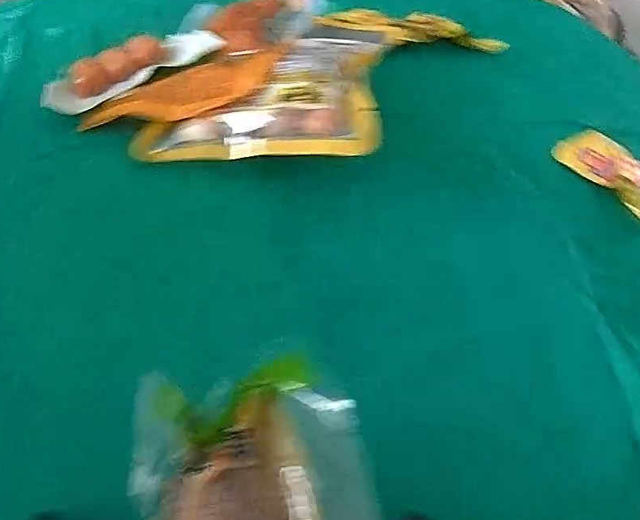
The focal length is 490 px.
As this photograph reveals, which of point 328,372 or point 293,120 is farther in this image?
point 293,120

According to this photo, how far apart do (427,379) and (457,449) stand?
0.079 ft

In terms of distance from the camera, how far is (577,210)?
22.9cm

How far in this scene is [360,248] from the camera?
0.180m

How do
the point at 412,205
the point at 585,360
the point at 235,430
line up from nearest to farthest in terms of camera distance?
the point at 235,430 → the point at 585,360 → the point at 412,205

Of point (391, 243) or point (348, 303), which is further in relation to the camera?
point (391, 243)

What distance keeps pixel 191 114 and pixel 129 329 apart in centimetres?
10.1

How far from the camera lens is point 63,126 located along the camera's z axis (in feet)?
0.709

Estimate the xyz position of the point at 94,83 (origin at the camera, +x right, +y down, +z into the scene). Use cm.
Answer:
(-10.8, -9.7, 22.4)

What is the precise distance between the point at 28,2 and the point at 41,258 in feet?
1.222

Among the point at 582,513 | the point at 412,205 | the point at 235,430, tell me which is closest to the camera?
the point at 235,430

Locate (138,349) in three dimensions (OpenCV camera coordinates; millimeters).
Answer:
(-55, 26, 139)

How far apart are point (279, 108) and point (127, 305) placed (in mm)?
99

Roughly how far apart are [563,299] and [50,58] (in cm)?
32.1

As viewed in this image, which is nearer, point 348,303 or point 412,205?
point 348,303

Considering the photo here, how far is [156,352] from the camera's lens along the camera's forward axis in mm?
140

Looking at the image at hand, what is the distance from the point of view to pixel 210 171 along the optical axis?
199mm

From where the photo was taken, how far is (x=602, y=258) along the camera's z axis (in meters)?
0.208

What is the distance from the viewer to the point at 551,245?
20.5 centimetres

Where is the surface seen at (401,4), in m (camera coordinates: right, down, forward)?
(0.083, -0.239, 0.408)

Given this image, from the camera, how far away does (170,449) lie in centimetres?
11.4

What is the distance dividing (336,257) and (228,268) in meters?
0.038

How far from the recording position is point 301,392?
0.382 ft
